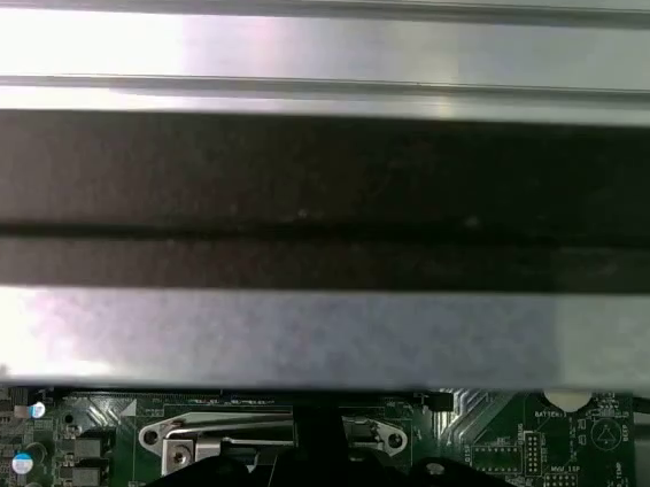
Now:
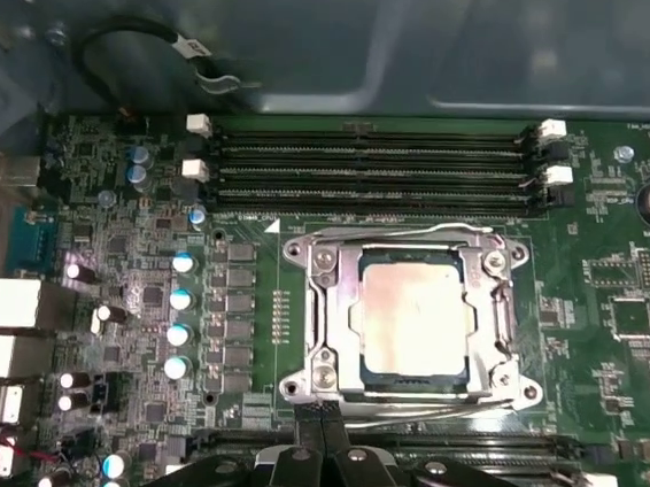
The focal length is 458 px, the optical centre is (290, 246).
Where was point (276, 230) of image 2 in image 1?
[132, 413]
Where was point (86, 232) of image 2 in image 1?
out of view
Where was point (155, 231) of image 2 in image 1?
out of view
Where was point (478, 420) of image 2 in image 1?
out of view
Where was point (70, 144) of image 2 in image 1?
out of view
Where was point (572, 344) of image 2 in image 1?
out of view
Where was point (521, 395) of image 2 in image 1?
out of view
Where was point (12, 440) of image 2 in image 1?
out of view
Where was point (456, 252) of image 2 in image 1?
hidden
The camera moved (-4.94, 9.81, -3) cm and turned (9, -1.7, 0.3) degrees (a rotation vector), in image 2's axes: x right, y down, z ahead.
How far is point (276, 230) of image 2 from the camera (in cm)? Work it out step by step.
Match in image 1: (132, 413)
Lens distortion: small
With the camera's turn undone = (132, 413) rotated by (-9, 1.7, -0.3) degrees = (137, 499)
Shift in y = 499 − 230 = 269 px
Pixels from centre = 499 − 246 = 253 px
Depth = (focal length × move down − pixels from centre × move ahead) / shift = (458 × 9.81 − 253 × (-3)) / 269 = (4492.98 − (-759)) / 269 = 5251.98 / 269 = 19.5 cm
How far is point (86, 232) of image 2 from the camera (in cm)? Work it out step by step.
Match in image 1: out of view, so can't triangulate
Estimated depth ≈ 19.4 cm
